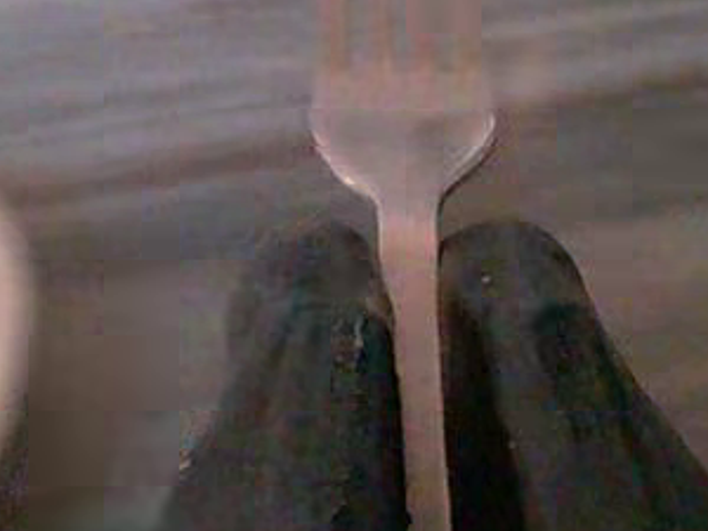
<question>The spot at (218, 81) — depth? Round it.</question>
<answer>Approximately 22 cm.</answer>
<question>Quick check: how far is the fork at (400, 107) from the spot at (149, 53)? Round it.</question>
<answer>Approximately 10 cm.</answer>
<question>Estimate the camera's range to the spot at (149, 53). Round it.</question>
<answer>Approximately 23 cm.</answer>
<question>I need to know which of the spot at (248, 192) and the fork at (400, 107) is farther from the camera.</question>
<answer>The spot at (248, 192).</answer>
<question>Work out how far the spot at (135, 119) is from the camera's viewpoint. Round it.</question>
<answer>Approximately 21 cm.</answer>
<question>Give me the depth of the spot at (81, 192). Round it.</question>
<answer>Approximately 18 cm.</answer>
